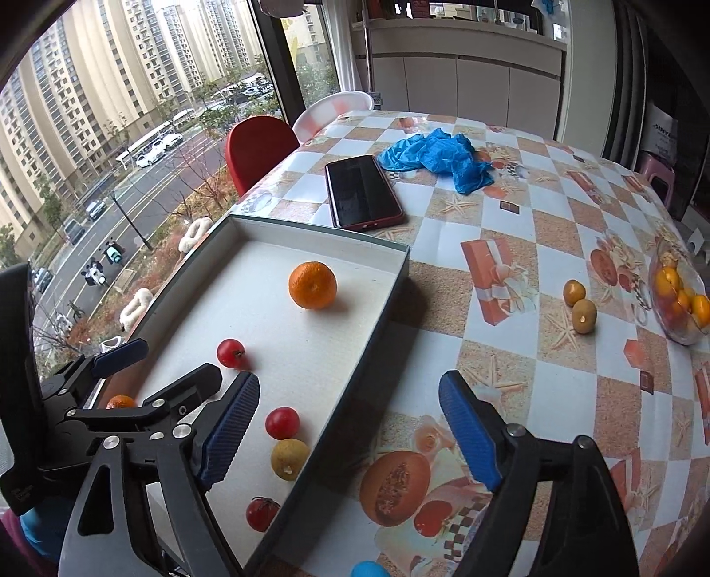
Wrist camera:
Question: Let's figure out how wide the large orange mandarin at (311, 281) is. In cm, please. Roughly is fine. Answer in a sentence.
Answer: A grasp on the large orange mandarin at (311, 281) requires a jaw opening of about 4 cm.

Question: Which one is closer to the lens, the dark phone or the large orange mandarin at (311, 281), in this image? Answer in a sentence.
Answer: In this photo, of the dark phone and the large orange mandarin at (311, 281), the one closer to the camera is the large orange mandarin.

